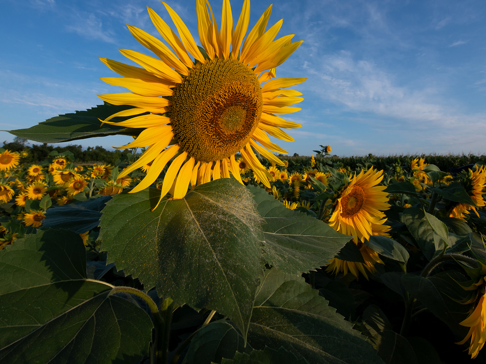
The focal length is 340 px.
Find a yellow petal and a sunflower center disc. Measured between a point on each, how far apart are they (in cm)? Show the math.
Yellow petal: at (140, 86), depth ≈ 36.8 cm
Sunflower center disc: at (215, 109), depth ≈ 39.4 cm
Gap in the image plane ≈ 8.1 cm
Depth gap = 39.4 - 36.8 = 2.6 cm
Straight-line distance = sqrt(gap in the image plane^2 + depth gap^2) = sqrt(8.1^2 + 2.6^2) = 8.5 cm
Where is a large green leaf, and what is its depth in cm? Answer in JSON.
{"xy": [190, 246], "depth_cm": 31.9}
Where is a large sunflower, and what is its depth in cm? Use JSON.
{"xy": [206, 96], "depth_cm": 39.1}
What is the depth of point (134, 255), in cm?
32.7
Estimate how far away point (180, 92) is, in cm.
39.3
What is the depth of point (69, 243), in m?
0.398
